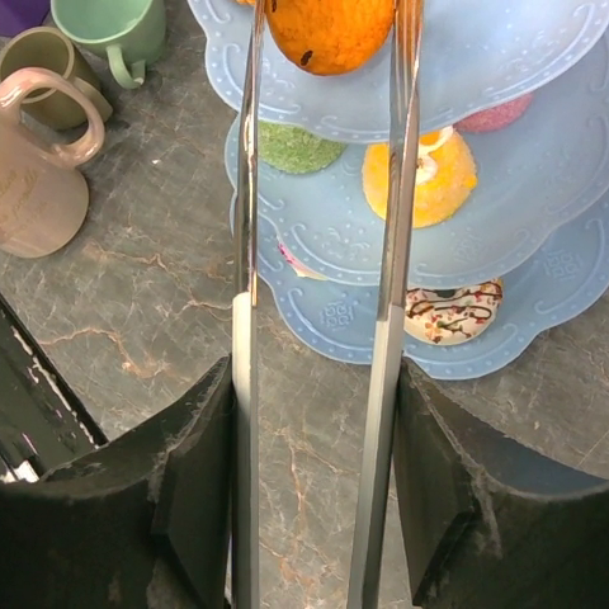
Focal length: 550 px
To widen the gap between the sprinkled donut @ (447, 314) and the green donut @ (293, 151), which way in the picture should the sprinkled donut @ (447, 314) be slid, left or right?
right
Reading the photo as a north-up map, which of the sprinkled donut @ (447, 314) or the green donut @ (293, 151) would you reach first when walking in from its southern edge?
the sprinkled donut
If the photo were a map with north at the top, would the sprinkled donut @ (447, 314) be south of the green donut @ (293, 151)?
yes
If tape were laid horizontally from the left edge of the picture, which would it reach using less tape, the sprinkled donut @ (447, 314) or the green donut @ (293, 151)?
the green donut
